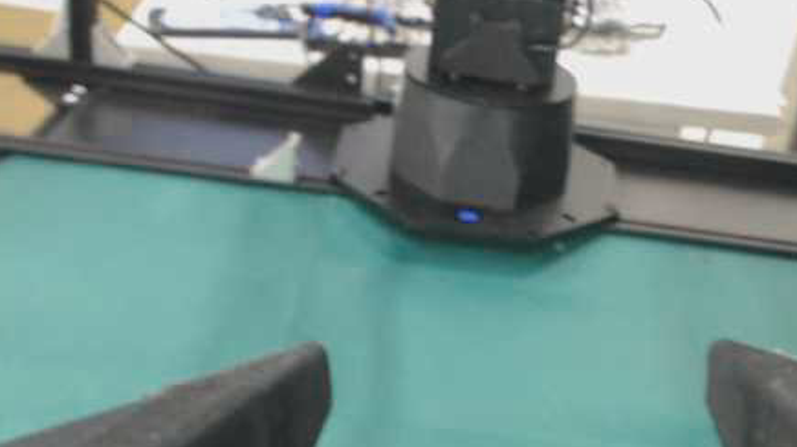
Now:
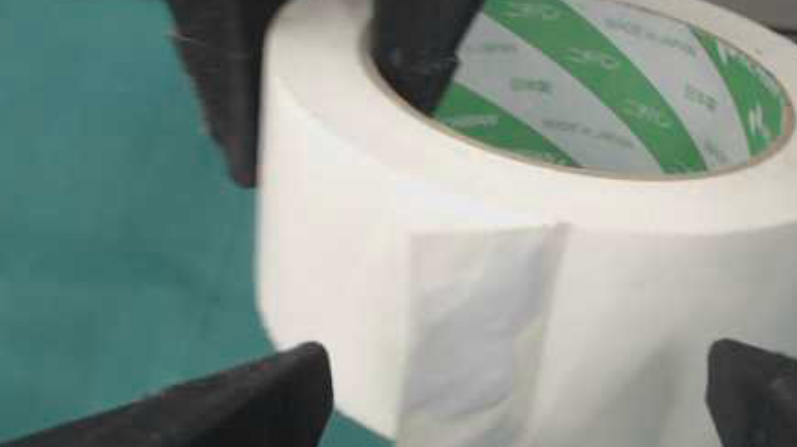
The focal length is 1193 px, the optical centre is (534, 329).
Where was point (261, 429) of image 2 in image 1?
on the gripper
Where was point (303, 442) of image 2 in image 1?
on the gripper
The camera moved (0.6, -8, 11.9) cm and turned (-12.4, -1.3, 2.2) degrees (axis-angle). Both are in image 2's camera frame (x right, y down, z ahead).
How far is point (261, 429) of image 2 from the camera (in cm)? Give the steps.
Same point in image 1: it moves with the camera, so can't triangulate
Depth ≈ 13.0 cm
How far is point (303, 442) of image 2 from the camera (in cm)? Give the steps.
Same point in image 1: it moves with the camera, so can't triangulate
Depth ≈ 14.7 cm
